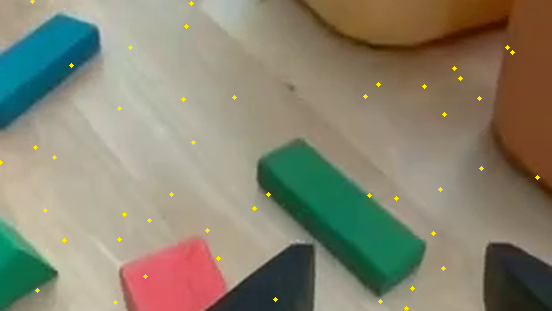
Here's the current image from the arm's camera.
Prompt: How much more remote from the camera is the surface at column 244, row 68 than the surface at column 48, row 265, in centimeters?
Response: approximately 10.0 centimeters

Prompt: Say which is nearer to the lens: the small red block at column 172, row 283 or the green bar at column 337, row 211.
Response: the small red block

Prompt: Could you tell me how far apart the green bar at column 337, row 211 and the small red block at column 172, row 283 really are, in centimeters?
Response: approximately 7.0 centimeters

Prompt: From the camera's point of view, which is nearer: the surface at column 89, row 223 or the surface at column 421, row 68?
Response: the surface at column 89, row 223

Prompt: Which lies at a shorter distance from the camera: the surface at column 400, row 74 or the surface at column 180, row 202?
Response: the surface at column 180, row 202

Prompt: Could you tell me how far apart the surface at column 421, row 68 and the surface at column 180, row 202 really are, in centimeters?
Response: approximately 15.7 centimeters

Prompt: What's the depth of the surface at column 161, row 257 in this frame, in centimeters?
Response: approximately 21.2 centimeters

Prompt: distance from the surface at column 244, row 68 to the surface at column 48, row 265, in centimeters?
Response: approximately 14.5 centimeters

